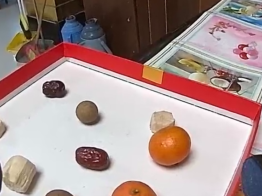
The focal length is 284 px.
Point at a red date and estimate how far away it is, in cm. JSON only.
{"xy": [92, 158], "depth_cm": 22.5}
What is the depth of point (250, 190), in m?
0.095
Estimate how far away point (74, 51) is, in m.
0.367
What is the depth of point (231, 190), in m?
0.190
